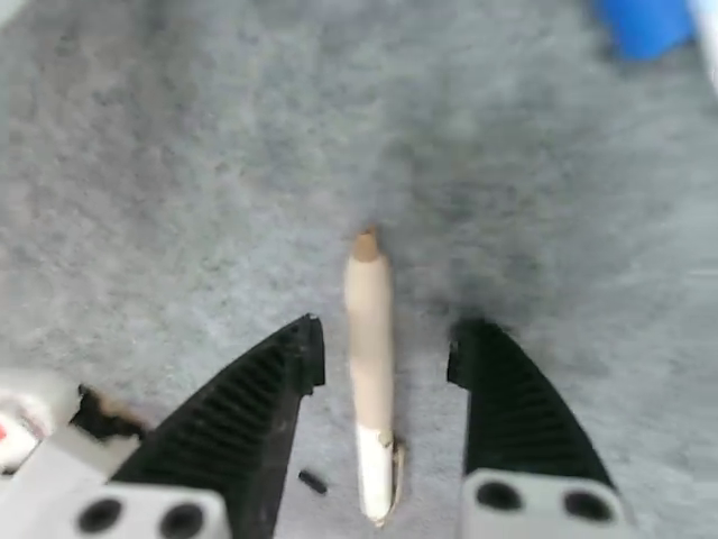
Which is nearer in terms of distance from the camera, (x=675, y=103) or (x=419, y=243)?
(x=675, y=103)

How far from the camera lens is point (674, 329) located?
0.315 feet

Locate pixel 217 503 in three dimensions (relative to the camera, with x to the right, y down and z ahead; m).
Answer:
(-0.019, 0.034, 0.072)

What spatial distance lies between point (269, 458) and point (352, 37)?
0.242 feet

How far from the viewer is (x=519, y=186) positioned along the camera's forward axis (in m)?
0.088

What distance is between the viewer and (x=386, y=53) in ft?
0.268

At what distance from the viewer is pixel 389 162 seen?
9.4cm

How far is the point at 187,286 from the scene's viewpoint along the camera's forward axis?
0.460 feet

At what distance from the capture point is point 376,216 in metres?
0.103

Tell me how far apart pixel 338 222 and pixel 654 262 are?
5.9cm

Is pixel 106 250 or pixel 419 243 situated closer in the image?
pixel 419 243

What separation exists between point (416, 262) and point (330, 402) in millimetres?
67

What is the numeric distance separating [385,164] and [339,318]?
4.7 centimetres

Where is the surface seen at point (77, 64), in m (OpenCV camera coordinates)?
(-0.056, -0.041, 0.104)

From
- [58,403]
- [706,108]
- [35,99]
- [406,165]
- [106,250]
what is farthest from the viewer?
[58,403]

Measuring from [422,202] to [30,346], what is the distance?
0.574 feet

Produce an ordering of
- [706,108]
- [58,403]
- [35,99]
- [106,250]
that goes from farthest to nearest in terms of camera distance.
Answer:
[58,403]
[106,250]
[35,99]
[706,108]

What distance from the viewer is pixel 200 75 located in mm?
96

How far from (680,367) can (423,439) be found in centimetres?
7.2

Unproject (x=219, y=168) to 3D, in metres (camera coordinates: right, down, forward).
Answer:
(-0.028, -0.020, 0.109)

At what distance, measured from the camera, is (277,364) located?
0.110 metres

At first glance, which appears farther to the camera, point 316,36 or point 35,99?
point 35,99

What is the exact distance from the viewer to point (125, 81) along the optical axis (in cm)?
10.3
